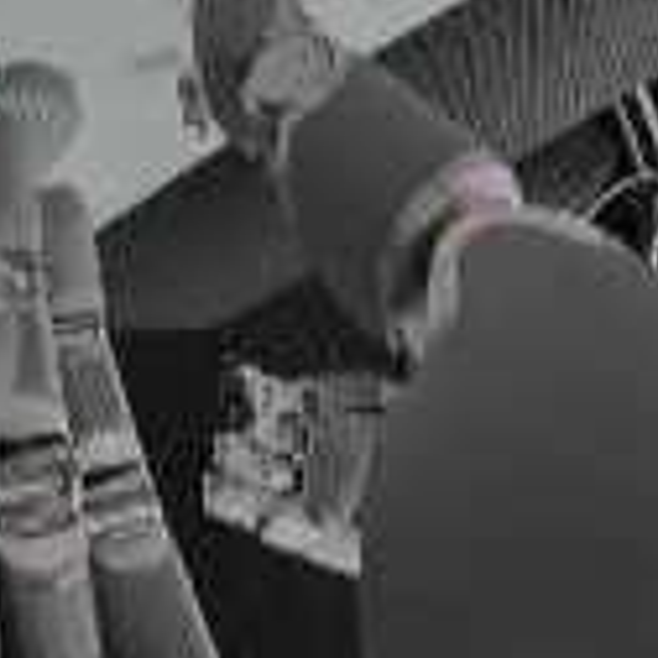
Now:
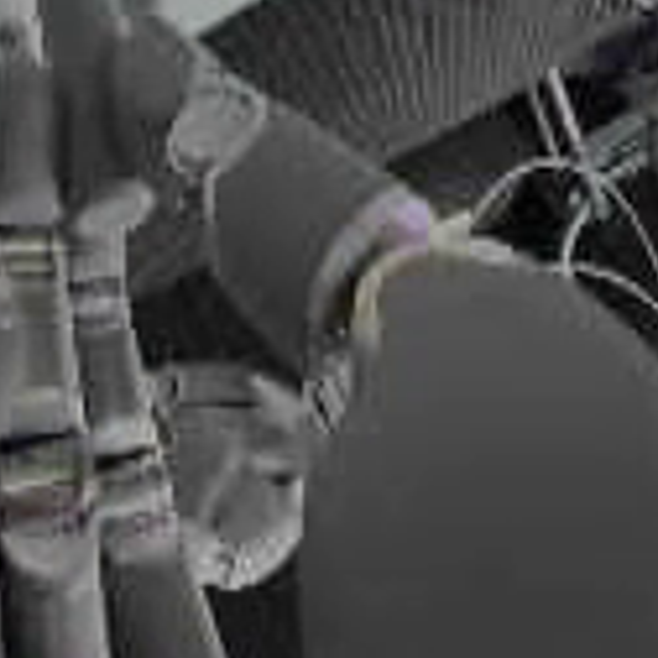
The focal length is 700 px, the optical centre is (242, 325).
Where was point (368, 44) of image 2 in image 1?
[481, 73]
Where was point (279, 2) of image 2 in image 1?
[412, 40]
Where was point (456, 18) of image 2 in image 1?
[561, 45]
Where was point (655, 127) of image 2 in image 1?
out of view
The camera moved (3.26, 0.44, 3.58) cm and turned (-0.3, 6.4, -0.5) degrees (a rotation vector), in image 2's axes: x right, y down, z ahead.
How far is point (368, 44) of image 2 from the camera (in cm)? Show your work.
Same point in image 1: (481, 73)
Lens distortion: too large to triangulate
Depth by eye ≈ 43.4 cm
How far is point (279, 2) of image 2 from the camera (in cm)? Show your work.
Same point in image 1: (412, 40)
Lens distortion: too large to triangulate
Depth by eye ≈ 34.0 cm
